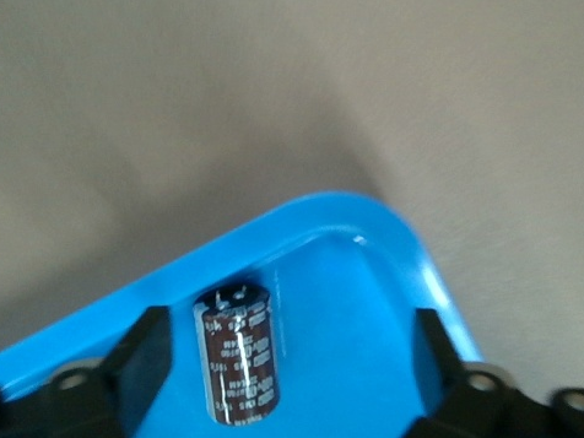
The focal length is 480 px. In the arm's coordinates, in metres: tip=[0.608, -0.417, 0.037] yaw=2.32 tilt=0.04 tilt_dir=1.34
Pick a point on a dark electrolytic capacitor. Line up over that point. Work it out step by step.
Dark electrolytic capacitor: at (234, 313)
Where the gripper would land: (295, 296)
Gap right in the picture ≈ -0.021 m
Gap up in the picture ≈ 0.004 m
Picture right, in the arm's axes = (cos(yaw), sin(yaw)) = (cos(2.32), sin(2.32)) = (-0.681, 0.732)
Picture up, in the arm's axes = (-sin(yaw), cos(yaw)) = (-0.732, -0.681)
Move = gap right × picture right + gap up × picture up = -0.021 × (-0.681, 0.732) + 0.004 × (-0.732, -0.681) = (0.011, -0.018) m
New position = tip + move = (0.608, -0.417) + (0.011, -0.018) = (0.619, -0.435) m
Distance to move = √(0.011² + (-0.018)²) = 0.021 m
Lined up to begin with (within 0.02 m)? 0.021 ≥ 0.02, so no
